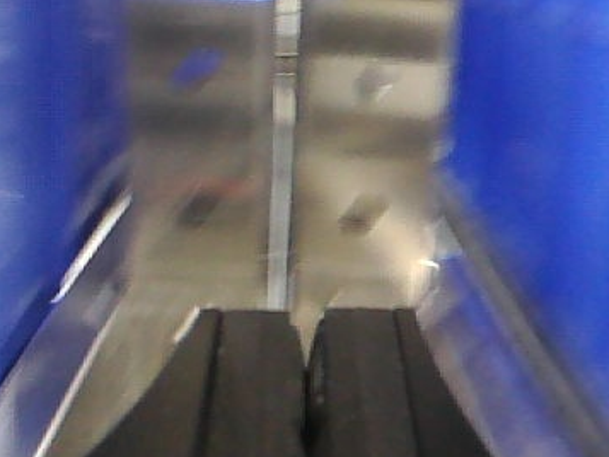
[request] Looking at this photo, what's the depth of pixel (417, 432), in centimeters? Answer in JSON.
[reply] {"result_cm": 8.9}
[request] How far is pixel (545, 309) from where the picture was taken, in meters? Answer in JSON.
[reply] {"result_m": 0.370}
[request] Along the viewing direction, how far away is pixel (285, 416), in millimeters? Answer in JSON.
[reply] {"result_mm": 93}
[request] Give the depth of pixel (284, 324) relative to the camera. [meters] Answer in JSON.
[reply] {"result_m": 0.108}
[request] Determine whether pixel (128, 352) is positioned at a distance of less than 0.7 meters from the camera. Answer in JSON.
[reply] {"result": true}
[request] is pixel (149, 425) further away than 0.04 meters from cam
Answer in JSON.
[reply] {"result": true}
